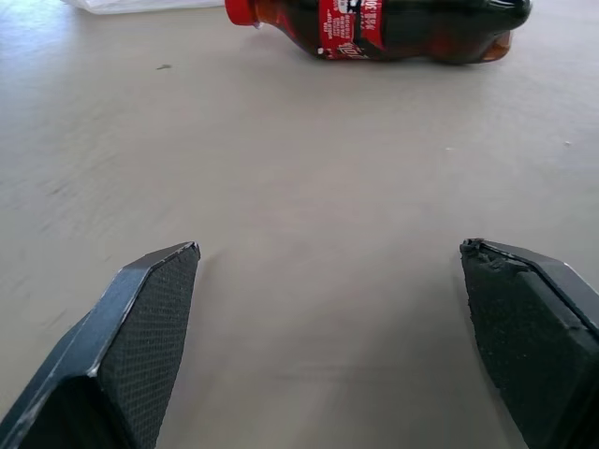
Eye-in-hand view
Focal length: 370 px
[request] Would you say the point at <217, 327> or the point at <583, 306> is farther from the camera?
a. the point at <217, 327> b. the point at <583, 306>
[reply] a
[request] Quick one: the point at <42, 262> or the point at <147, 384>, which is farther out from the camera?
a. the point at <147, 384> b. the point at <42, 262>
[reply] b
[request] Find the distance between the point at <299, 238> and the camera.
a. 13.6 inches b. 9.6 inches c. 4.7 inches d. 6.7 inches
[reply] c
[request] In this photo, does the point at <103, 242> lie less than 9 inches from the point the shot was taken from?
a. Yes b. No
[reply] a
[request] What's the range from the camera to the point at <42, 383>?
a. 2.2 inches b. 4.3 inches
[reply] a
